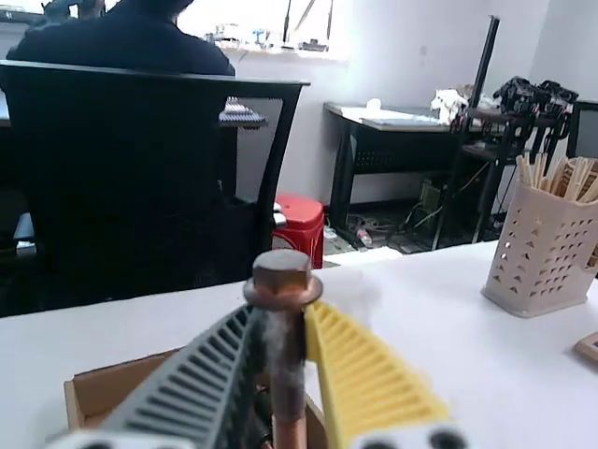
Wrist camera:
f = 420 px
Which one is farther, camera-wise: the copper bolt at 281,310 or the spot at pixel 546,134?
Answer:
Seen from the camera, of the copper bolt at 281,310 and the spot at pixel 546,134 the further one is the spot at pixel 546,134.
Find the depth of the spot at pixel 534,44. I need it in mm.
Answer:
The spot at pixel 534,44 lies at roughly 2371 mm from the camera.
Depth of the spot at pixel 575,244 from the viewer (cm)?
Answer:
The estimated depth of the spot at pixel 575,244 from the camera is 48.6 cm.
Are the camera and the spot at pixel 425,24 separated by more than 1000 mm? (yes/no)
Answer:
Yes
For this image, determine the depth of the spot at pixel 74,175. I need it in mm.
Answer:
The spot at pixel 74,175 lies at roughly 688 mm from the camera.
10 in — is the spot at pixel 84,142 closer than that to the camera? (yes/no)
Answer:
No
